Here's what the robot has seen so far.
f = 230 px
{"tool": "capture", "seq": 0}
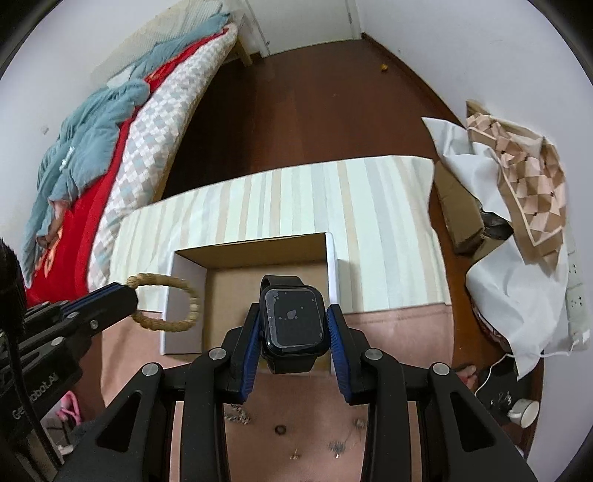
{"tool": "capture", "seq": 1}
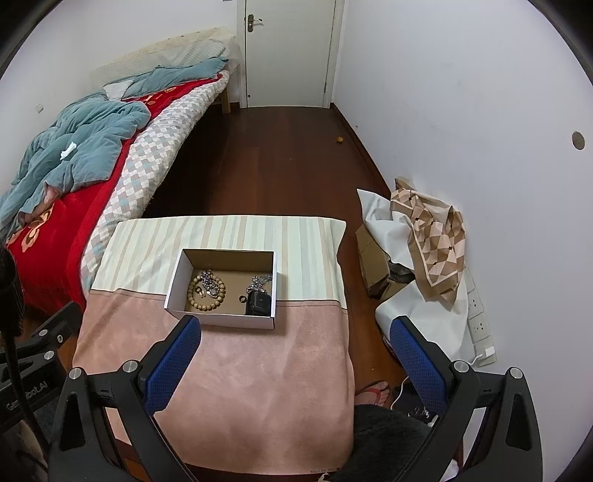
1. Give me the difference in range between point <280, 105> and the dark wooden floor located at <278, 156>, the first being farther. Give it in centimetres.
Estimated 56.7 cm.
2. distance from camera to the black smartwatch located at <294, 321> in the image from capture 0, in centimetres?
10.5 cm or so.
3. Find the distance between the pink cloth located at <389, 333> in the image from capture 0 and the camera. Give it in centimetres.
Around 21.6 cm.
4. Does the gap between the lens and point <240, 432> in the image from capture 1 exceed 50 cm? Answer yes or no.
no
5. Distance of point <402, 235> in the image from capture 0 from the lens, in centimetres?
Around 24.8 cm.
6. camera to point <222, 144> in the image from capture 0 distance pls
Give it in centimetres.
It's roughly 109.1 cm from the lens.
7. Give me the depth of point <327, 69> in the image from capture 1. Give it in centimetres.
I'd estimate 168.8 cm.
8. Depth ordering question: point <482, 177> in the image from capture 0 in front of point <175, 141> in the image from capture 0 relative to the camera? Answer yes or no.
yes
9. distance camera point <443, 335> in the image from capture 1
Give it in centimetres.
The camera is 61.5 cm from point <443, 335> in the image from capture 1.
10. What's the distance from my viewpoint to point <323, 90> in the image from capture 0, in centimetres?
Close to 108.0 cm.
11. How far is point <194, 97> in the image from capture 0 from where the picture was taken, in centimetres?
Point <194, 97> in the image from capture 0 sits about 64.9 cm away.
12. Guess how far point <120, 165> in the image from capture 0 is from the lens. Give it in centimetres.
I'd estimate 46.5 cm.
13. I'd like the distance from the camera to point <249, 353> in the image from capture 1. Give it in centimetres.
Maybe 35.7 cm.
